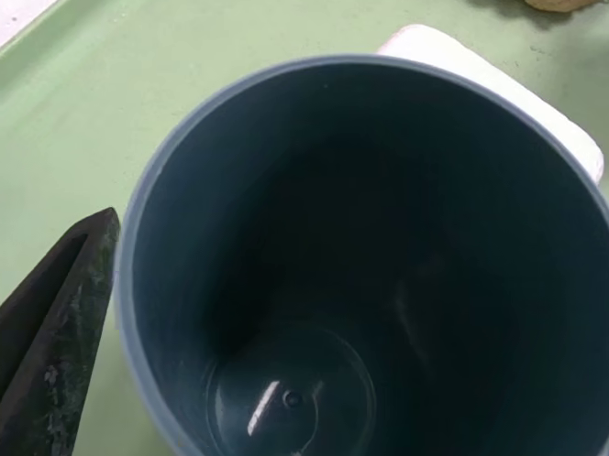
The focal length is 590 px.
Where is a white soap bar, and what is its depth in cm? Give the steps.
Location: (419, 44)
Edge pixels: (396, 34), (603, 156)
Span in pixels = √((603 − 396)² + (156 − 34)²) = 240 px
Physical span ≈ 8.0 cm
Depth = focal length × physical span ÷ span in pixels = 590 × 8.0 ÷ 240 = 19.7 cm
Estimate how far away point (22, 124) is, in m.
0.200
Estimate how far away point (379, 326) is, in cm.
15.1
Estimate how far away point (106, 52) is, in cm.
21.7
